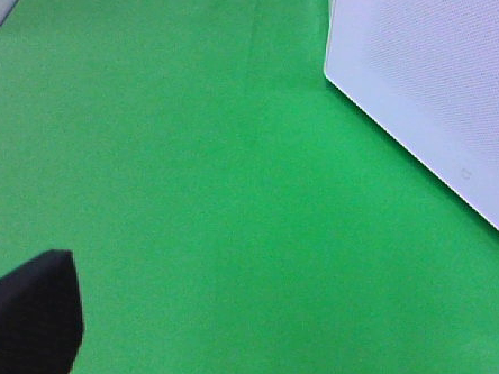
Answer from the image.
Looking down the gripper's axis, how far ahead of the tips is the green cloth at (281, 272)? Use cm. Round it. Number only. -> 25
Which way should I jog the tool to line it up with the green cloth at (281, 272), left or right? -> left
